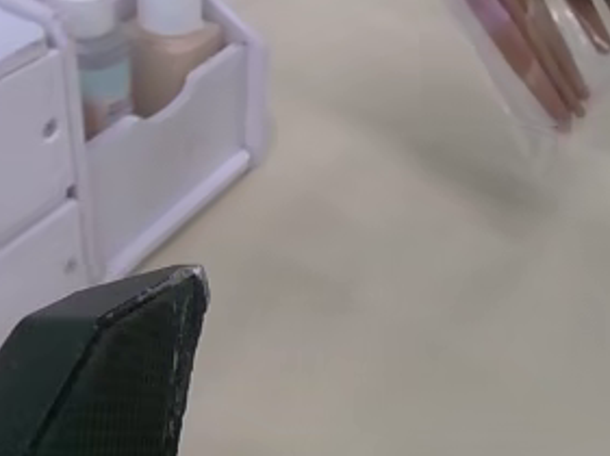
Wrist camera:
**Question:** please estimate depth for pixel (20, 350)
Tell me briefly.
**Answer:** 74 millimetres.

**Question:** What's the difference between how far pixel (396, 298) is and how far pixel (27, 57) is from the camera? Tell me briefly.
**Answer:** Close to 110 millimetres.

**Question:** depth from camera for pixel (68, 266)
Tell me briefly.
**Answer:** About 295 millimetres from the camera.

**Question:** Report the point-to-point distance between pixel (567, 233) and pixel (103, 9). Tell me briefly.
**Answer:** 231 millimetres

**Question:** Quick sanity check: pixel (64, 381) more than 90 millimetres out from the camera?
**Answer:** no

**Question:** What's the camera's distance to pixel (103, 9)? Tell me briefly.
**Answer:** Maybe 296 millimetres.

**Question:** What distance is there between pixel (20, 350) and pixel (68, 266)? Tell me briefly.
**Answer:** Roughly 228 millimetres.

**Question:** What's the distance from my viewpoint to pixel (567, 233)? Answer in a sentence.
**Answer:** It's roughly 398 millimetres from the lens.

